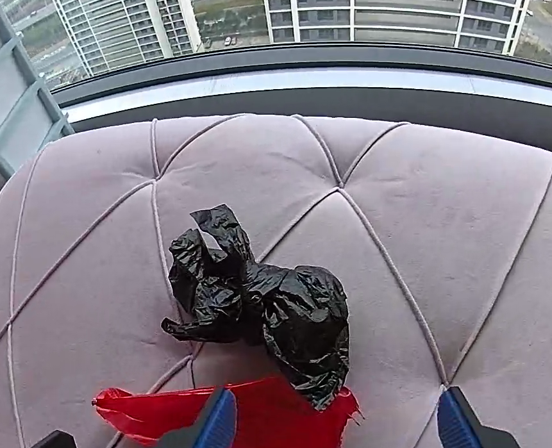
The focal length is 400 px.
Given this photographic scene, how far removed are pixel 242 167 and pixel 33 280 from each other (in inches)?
7.92

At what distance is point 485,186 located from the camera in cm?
27.1

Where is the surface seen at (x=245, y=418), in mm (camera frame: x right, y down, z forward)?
(-19, 105, 198)

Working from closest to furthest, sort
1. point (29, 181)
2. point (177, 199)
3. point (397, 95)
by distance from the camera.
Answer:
point (177, 199) < point (29, 181) < point (397, 95)

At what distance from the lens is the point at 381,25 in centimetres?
123.3

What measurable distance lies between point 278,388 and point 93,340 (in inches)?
5.49

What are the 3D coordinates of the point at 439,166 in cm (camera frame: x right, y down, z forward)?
(12.5, -4.9, 28.8)

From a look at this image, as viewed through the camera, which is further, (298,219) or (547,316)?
(298,219)

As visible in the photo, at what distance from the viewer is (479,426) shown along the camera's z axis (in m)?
0.080

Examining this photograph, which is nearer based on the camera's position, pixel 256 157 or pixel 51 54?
pixel 256 157

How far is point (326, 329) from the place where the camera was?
0.630ft

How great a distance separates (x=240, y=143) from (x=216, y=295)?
0.164m

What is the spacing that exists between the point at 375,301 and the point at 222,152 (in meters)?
0.181

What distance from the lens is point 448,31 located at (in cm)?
119.3

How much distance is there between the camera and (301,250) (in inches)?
10.26

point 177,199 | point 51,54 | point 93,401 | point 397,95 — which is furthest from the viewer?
point 51,54

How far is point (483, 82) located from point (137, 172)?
1106 millimetres

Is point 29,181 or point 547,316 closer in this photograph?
point 547,316

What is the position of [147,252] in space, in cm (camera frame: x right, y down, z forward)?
(-9.6, 1.8, 28.2)

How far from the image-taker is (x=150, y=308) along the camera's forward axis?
0.256 metres

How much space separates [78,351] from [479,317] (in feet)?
0.893

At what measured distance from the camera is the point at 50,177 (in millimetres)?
367

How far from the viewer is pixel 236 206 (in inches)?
11.46
